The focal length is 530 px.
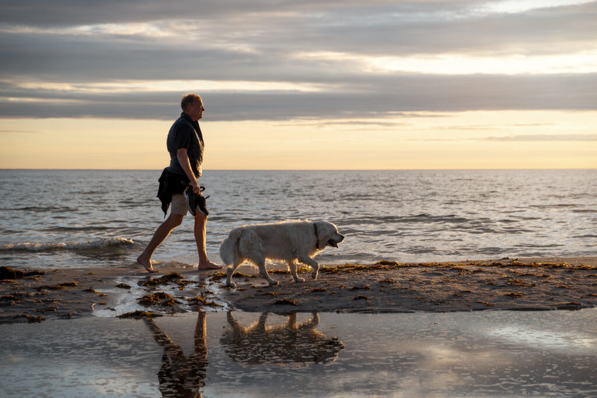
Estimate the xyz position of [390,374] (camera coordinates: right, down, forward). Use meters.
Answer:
(0.65, 1.25, 3.79)

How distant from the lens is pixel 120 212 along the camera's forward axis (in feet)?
92.7

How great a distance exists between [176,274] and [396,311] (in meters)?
3.36

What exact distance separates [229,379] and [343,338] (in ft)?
4.44

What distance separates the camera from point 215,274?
804 cm

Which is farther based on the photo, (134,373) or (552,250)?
(552,250)

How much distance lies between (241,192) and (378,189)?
17044 millimetres

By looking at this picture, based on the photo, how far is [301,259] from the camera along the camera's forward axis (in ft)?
25.0

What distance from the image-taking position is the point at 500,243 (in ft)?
46.3

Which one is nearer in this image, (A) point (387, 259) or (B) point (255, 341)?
(B) point (255, 341)

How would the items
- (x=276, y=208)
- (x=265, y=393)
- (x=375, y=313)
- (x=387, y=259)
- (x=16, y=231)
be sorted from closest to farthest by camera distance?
1. (x=265, y=393)
2. (x=375, y=313)
3. (x=387, y=259)
4. (x=16, y=231)
5. (x=276, y=208)

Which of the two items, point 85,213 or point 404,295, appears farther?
point 85,213

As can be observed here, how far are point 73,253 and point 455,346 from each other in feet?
32.0

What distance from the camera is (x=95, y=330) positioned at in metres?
5.04

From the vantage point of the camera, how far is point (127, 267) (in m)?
9.05

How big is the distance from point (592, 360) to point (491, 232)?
1398 centimetres

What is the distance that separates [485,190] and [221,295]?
187 feet

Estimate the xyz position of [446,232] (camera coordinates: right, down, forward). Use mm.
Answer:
(4810, 1100, 17359)

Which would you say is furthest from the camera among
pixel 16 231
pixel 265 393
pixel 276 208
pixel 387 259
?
pixel 276 208

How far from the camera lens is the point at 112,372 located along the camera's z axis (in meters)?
3.87

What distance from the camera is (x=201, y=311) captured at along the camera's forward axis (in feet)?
19.1

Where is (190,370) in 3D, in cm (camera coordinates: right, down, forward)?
(-79, 126, 390)

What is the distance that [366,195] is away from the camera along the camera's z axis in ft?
157
